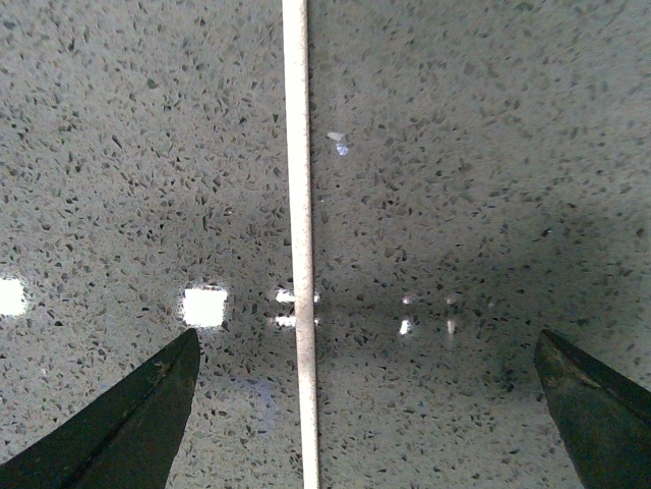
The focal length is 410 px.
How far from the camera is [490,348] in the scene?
12.4 centimetres

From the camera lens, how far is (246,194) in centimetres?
12.2

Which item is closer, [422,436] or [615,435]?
[615,435]

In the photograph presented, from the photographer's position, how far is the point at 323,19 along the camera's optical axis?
11.4cm

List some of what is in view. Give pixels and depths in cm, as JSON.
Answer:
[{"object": "stick", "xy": [300, 245], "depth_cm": 12.1}]

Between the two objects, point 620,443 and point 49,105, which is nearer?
point 620,443

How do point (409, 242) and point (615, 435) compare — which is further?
point (409, 242)

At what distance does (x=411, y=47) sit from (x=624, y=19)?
57mm

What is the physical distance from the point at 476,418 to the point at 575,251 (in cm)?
6.0

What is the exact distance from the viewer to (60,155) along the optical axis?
0.124 metres

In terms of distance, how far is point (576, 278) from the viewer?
0.120 m

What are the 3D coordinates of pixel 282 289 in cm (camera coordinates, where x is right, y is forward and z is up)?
(-1.4, 12.6, -1.3)

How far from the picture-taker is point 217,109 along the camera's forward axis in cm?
11.9

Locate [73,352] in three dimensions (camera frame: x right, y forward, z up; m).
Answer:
(-0.084, 0.134, -0.034)

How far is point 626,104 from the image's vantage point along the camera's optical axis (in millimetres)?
112

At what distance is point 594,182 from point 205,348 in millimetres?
128

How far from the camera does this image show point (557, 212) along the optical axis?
0.384 ft

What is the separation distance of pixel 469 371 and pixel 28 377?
14.6 centimetres
